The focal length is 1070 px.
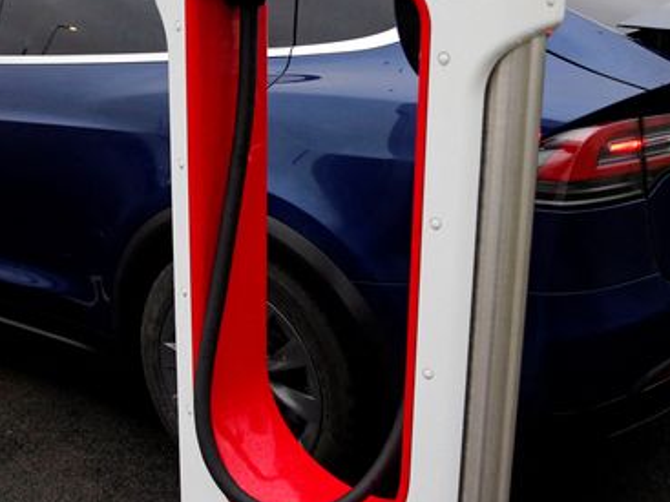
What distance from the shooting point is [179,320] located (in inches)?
83.7

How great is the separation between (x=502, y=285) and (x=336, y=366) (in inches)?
37.7

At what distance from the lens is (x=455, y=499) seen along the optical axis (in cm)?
180

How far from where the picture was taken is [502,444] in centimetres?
177

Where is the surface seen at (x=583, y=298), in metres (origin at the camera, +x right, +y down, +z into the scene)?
(0.54, 0.10, 2.33)

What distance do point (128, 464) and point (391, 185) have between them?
4.42ft

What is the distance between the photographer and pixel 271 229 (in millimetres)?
2576

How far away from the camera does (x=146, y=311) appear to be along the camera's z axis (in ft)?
9.81

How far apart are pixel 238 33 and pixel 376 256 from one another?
68 centimetres

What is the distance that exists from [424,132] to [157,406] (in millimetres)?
1743

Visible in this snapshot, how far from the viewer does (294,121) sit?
254 centimetres

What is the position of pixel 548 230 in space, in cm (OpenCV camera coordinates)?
(45, -4, 225)

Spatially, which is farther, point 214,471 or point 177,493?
point 177,493

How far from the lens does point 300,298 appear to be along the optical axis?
257cm

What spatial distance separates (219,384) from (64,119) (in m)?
1.20

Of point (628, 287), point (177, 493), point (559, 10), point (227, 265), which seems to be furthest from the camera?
point (177, 493)

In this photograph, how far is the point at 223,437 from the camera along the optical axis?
216 centimetres

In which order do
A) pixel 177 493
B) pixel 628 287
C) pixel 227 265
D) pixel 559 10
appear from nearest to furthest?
pixel 559 10, pixel 227 265, pixel 628 287, pixel 177 493

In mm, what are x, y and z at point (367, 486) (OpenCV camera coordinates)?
(58, 419, 1927)

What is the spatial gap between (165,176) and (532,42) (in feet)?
4.86

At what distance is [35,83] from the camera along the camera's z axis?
3.16m

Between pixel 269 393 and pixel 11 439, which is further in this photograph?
pixel 11 439
